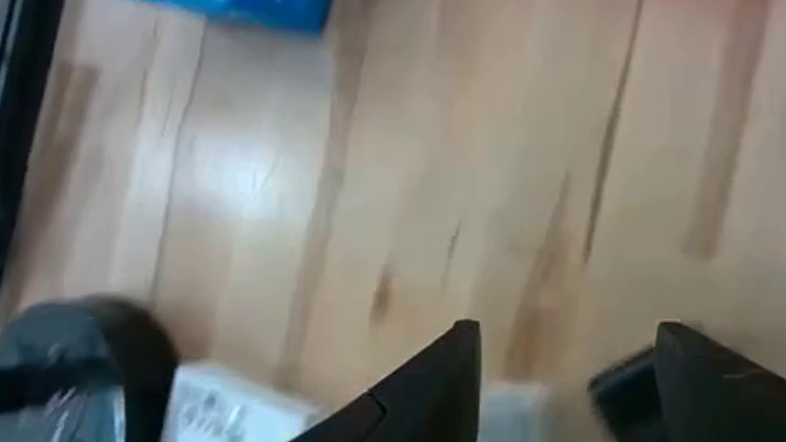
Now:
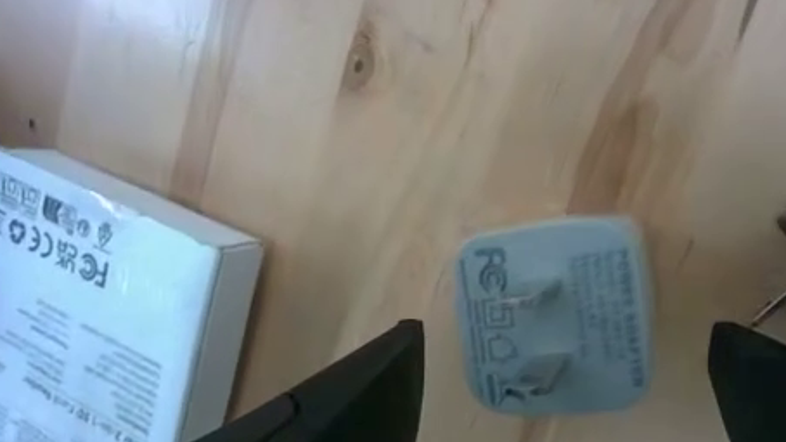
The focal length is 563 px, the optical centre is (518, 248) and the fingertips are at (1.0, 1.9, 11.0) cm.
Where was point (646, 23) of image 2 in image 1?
[535, 266]
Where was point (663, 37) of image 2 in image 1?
[545, 273]
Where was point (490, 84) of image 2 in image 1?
[456, 304]
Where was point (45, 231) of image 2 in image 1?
[205, 417]
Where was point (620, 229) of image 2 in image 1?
[532, 394]
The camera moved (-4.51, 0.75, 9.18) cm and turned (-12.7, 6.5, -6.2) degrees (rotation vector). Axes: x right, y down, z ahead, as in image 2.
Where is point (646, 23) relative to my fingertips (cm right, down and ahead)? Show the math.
In image 1: (535, 266)
Lens distortion: small
Corrected for the turn = (535, 266) rotated by (12.7, -6.5, 6.2) degrees = (475, 138)
Disparity in x = 475 - 646 = -171 px
Pixels from centre = 475 - 518 = -43 px
Depth = (focal length * move right - pixels from centre * move ahead) / disparity = (563 * (-4.51) - (-43) * 9.18) / (-171) = (-2539.13 - (-394.74)) / (-171) = -2144.39 / (-171) = 12.5 cm
Right of the camera = (x - centre x) * depth / focal length = (646 - 518) * 12.5 / 563 = 2.8 cm
Down from the camera = (y - centre y) * depth / focal length = (23 - 248) * 12.5 / 563 = -5.0 cm
Offset = (right, down, depth) - fingertips = (2.8, -5.0, 12.5) - (1.0, 1.9, 11.0) = (1.8, -6.9, 1.5) cm
Between the fingers? no
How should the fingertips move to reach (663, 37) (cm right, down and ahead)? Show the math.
In image 1: (545, 273)
Lens distortion: small
Corrected for the turn = (545, 273) rotated by (12.7, -6.5, 6.2) degrees = (485, 147)
Disparity in x = 485 - 663 = -178 px
Pixels from centre = 485 - 518 = -33 px
Depth = (focal length * move right - pixels from centre * move ahead) / disparity = (563 * (-4.51) - (-33) * 9.18) / (-178) = (-2539.13 - (-302.94)) / (-178) = -2236.19 / (-178) = 12.6 cm
Right of the camera = (x - centre x) * depth / focal length = (663 - 518) * 12.6 / 563 = 3.2 cm
Down from the camera = (y - centre y) * depth / focal length = (37 - 248) * 12.6 / 563 = -4.7 cm
Offset = (right, down, depth) - fingertips = (3.2, -4.7, 12.6) - (1.0, 1.9, 11.0) = (2.2, -6.6, 1.6) cm
Between the fingers? no
